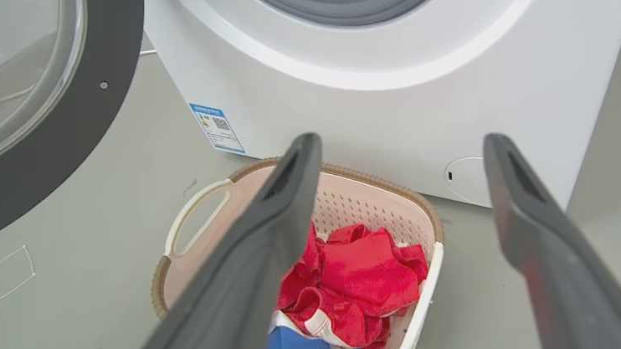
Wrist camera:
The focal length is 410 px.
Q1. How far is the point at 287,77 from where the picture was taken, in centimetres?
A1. 55.6 cm

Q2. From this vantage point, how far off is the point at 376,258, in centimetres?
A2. 48.4 cm

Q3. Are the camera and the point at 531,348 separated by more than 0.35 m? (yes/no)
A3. Yes

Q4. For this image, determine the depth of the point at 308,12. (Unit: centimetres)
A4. 48.4 cm

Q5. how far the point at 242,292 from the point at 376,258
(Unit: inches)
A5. 16.6 in

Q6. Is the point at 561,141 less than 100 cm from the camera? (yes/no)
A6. Yes

